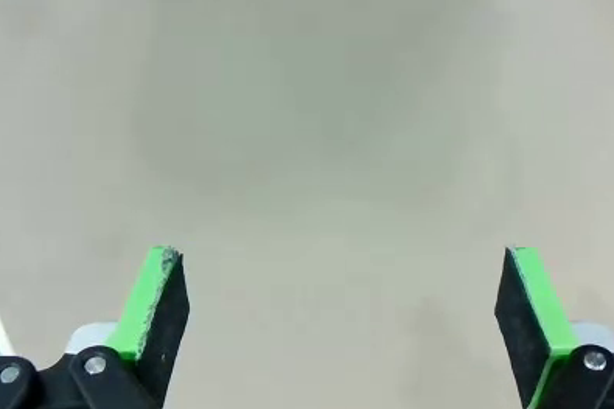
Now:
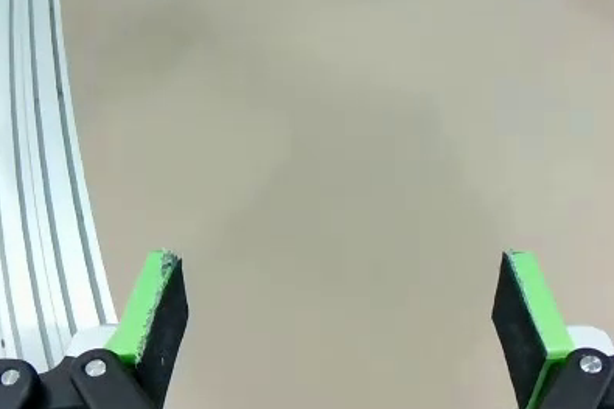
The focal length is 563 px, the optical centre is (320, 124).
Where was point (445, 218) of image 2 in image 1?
[422, 363]
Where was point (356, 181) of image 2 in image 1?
[311, 328]
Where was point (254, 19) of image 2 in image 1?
[157, 91]
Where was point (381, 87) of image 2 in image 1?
[333, 183]
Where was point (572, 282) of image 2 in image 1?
out of view
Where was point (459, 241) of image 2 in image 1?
[439, 390]
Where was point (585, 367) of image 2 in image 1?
on the gripper
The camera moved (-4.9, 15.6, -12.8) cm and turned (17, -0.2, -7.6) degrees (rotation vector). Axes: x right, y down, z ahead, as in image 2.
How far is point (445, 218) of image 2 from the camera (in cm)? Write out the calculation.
Same point in image 1: (422, 363)
Lens distortion: too large to triangulate
Depth ~ 36.7 cm
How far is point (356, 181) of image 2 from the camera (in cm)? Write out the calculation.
Same point in image 1: (311, 328)
Lens distortion: too large to triangulate
Depth ~ 38.2 cm
